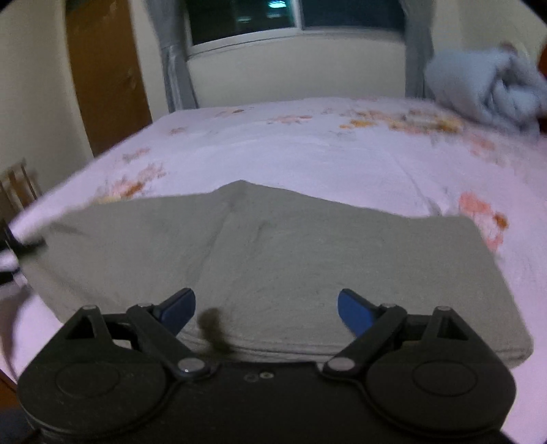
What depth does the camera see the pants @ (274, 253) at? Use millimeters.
Approximately 241mm.

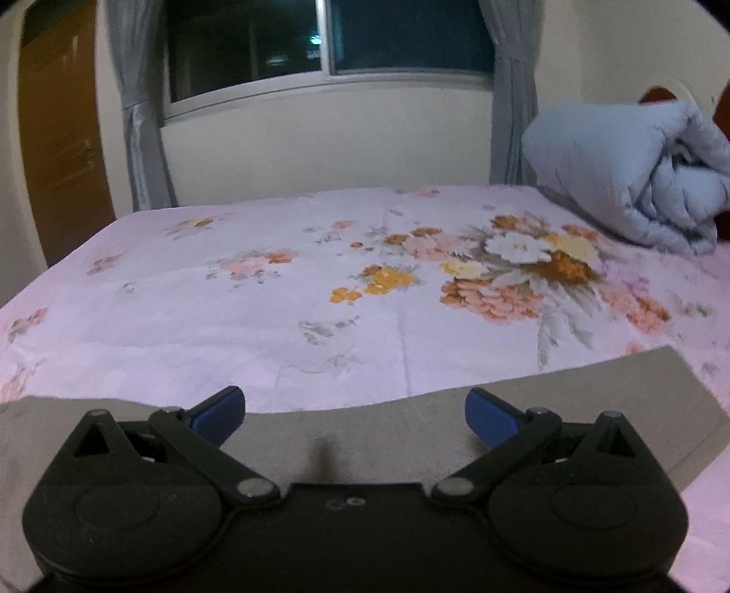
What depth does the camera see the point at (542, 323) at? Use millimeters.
Approximately 326mm.

